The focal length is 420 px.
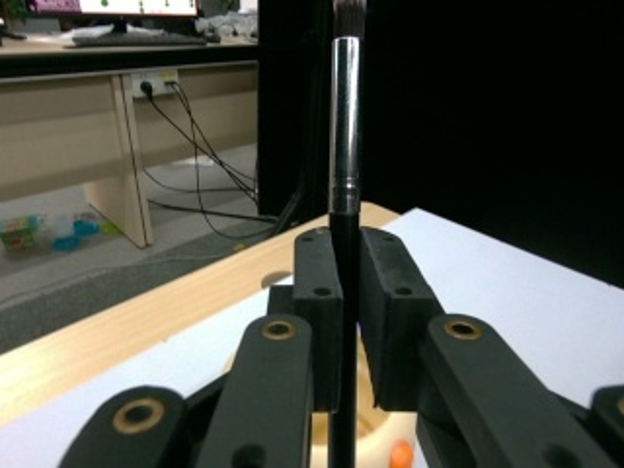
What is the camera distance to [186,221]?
6.460ft

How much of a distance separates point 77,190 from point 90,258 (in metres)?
0.66

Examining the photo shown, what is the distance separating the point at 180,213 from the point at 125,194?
1.302ft

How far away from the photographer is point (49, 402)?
30.7 centimetres

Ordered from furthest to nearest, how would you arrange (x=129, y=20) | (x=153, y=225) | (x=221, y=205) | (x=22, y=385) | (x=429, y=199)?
(x=221, y=205)
(x=153, y=225)
(x=129, y=20)
(x=429, y=199)
(x=22, y=385)

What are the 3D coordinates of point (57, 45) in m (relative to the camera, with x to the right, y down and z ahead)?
(-0.773, -0.572, 1.273)

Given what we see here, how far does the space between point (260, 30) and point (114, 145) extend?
64.8 centimetres

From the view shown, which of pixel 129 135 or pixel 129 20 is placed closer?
pixel 129 135

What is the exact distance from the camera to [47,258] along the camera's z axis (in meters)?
1.65

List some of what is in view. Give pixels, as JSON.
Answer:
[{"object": "upright brush", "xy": [344, 147]}]

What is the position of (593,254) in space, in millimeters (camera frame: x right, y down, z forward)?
(554, 40, 828)

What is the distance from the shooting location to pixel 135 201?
5.385 feet

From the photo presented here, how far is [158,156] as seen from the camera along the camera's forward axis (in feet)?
5.31

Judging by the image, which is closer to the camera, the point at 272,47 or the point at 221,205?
the point at 272,47

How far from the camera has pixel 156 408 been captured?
0.187ft

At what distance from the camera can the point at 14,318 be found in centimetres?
135.5

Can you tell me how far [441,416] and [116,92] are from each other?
61.56 inches

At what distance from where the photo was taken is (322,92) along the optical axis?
4.096 feet
